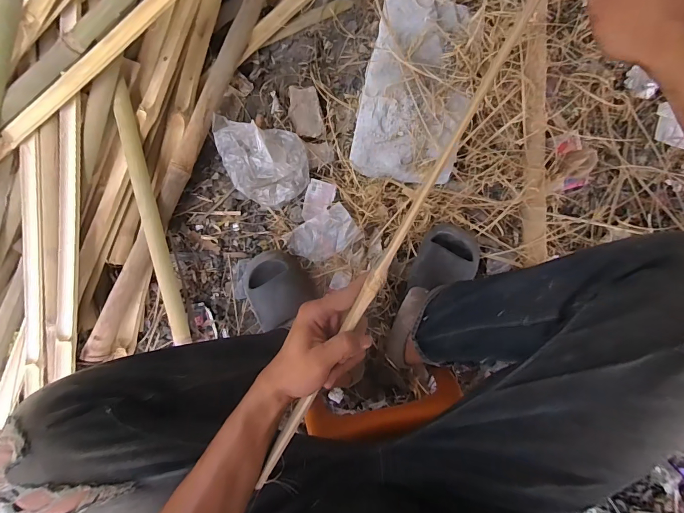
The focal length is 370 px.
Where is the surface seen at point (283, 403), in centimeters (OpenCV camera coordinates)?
(-6.2, 15.2, 39.1)

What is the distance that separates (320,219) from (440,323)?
11.94 inches

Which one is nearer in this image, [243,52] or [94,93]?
[94,93]

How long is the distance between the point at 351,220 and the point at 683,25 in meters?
0.519

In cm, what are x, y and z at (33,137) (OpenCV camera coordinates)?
(-56.9, -22.0, 63.7)

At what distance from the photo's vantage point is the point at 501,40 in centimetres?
66.3

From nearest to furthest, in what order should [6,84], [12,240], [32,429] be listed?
[32,429] → [6,84] → [12,240]

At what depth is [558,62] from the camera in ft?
2.396

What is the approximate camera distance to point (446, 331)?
60.0 centimetres

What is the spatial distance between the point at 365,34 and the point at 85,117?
57.8 cm

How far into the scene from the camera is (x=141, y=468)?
0.402 metres

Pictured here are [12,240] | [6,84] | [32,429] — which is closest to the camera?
[32,429]

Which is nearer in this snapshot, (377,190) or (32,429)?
(32,429)

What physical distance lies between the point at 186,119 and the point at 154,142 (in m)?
0.078

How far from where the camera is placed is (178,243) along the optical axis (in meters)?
0.760

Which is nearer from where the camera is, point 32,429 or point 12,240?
point 32,429

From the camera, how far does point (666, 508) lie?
728mm

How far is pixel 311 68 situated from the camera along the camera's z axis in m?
0.755

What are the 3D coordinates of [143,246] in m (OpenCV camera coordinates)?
(-0.388, -0.021, 0.697)

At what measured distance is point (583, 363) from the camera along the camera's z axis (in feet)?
1.209

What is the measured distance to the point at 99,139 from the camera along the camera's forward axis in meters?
0.652

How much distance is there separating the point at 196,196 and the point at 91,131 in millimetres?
219

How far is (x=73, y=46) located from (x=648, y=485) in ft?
4.244
